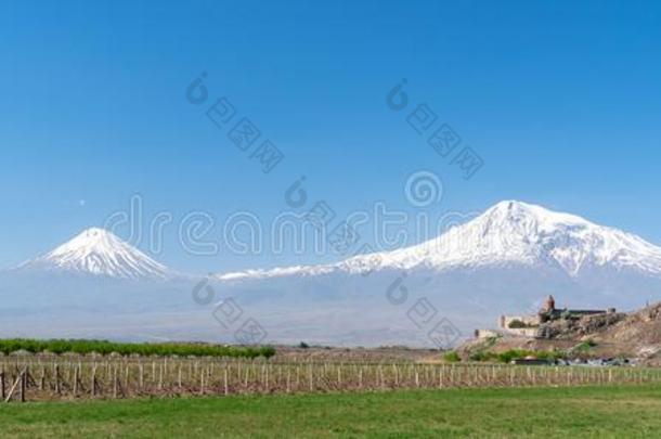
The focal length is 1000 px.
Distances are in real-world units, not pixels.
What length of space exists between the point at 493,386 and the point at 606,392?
41.1ft

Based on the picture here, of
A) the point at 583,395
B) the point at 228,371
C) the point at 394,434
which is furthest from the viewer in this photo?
the point at 228,371

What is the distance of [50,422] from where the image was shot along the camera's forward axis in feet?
115

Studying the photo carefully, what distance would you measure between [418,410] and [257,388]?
2105 centimetres

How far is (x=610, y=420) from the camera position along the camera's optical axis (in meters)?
38.5

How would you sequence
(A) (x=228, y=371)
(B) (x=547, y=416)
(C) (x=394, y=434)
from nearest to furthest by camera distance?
1. (C) (x=394, y=434)
2. (B) (x=547, y=416)
3. (A) (x=228, y=371)

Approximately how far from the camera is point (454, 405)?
46.0m

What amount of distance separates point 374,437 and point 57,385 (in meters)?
28.4

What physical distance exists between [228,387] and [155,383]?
4956mm

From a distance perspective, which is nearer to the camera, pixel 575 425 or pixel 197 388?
pixel 575 425

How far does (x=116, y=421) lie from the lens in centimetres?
3594

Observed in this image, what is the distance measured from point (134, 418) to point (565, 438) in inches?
614

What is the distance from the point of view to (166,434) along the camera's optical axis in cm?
3139

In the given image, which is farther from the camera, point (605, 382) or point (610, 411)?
point (605, 382)

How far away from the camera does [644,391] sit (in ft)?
204

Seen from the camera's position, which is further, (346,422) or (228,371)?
(228,371)

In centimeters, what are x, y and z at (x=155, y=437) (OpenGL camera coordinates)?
(-531, -661, -3042)

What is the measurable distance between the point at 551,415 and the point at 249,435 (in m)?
14.7

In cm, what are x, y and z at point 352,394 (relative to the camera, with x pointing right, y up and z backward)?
(125, -986, -5659)

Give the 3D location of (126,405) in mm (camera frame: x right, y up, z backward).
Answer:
(-8882, -8105, -43562)

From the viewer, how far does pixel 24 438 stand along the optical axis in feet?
97.7

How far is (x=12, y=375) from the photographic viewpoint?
58469 millimetres

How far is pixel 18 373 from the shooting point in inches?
2349
